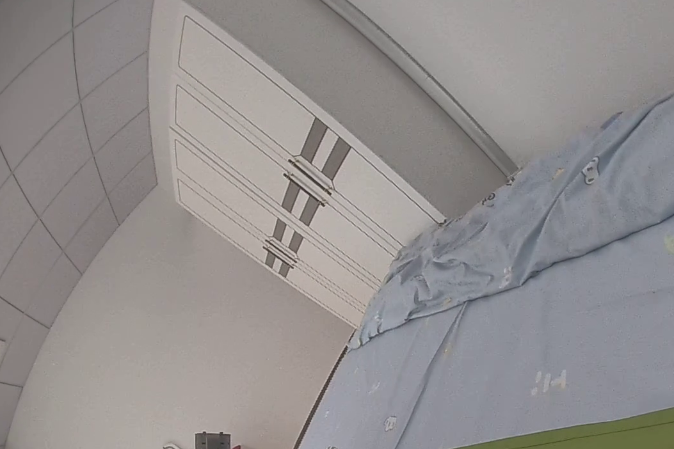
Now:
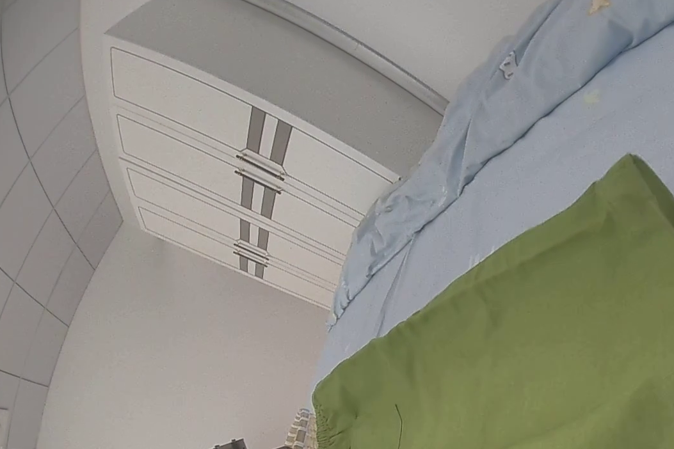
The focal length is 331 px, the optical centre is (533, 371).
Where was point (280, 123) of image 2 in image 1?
[340, 141]
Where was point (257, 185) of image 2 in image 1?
[303, 191]
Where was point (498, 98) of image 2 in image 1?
[578, 205]
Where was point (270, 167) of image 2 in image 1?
[320, 179]
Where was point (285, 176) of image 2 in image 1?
[332, 191]
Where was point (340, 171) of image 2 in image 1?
[389, 200]
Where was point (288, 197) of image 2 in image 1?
[331, 211]
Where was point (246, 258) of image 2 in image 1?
[274, 255]
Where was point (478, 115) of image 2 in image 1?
[554, 214]
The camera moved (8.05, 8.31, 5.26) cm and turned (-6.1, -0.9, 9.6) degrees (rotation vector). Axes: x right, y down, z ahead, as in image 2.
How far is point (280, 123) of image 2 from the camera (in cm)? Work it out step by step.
Match in image 1: (340, 141)
Lens distortion: too large to triangulate
Depth by eye ≈ 84.9 cm
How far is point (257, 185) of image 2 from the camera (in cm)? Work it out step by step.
Match in image 1: (303, 191)
Lens distortion: too large to triangulate
Depth by eye ≈ 111.7 cm
